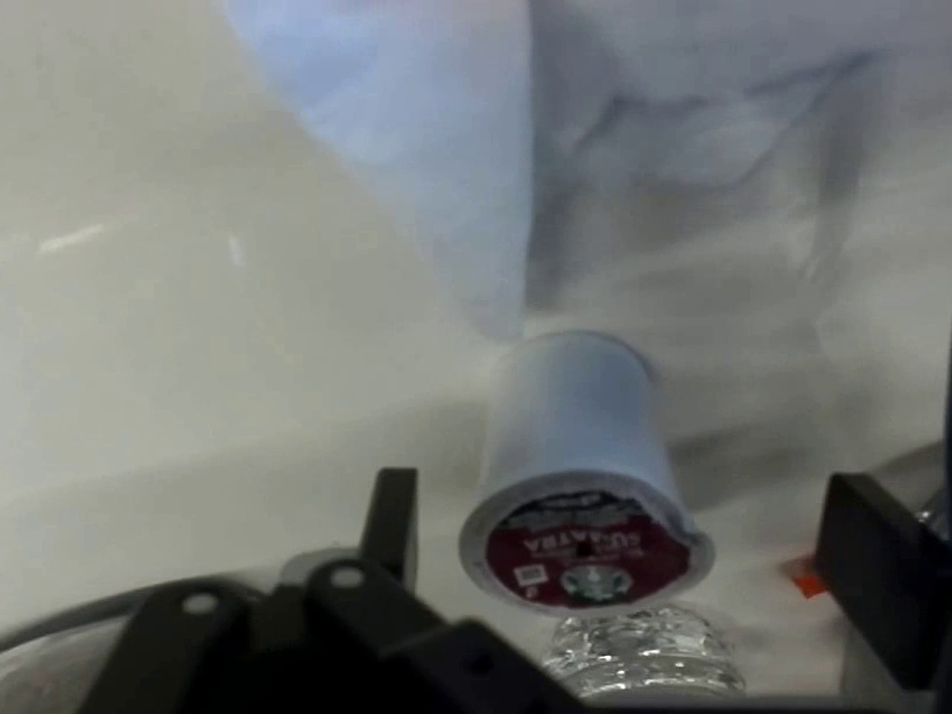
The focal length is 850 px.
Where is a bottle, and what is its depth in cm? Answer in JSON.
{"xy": [644, 645], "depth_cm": 27.8}
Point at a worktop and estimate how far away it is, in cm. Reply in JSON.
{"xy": [91, 351], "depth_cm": 19.5}
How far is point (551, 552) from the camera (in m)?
0.178
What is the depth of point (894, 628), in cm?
13.5
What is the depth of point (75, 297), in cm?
18.4
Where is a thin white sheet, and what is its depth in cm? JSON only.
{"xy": [417, 129], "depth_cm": 13.8}
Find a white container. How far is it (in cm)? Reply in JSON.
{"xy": [575, 421], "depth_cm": 17.0}
